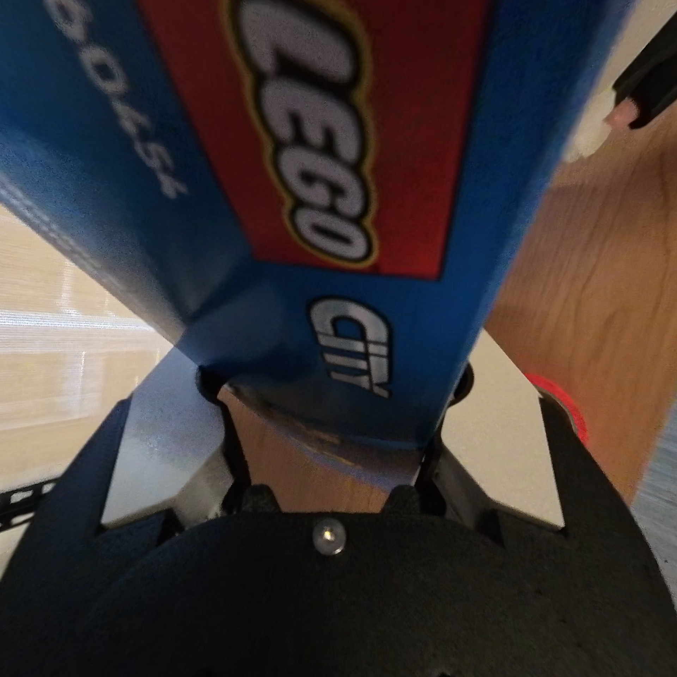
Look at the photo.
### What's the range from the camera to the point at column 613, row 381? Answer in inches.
9.5 inches

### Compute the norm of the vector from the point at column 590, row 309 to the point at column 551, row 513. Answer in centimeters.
27.3 centimeters

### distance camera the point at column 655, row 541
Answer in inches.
40.4 inches

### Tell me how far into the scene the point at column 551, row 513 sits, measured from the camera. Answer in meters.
0.057 meters

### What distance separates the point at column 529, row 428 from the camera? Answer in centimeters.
7.4 centimeters

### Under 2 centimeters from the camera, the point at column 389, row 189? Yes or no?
no

